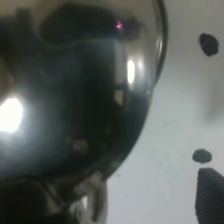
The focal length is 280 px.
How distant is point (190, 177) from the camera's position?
167 mm

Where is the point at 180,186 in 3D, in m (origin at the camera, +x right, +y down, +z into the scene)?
(0.040, 0.045, 0.170)

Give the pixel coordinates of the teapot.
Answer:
(57, 93)

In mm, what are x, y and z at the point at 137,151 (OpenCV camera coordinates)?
(15, 22, 163)

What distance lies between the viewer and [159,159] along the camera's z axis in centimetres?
16.4

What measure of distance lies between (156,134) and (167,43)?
50 millimetres

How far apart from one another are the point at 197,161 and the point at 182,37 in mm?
70

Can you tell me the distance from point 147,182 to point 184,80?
65 mm

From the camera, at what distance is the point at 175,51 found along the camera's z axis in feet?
0.47

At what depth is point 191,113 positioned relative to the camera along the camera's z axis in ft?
0.51

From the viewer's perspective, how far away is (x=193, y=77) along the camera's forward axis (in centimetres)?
14.8

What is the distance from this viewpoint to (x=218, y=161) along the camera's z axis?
0.16 metres

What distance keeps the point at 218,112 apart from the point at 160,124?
0.03 metres

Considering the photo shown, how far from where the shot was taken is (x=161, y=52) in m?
0.14

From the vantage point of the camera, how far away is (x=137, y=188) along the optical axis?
0.564 feet
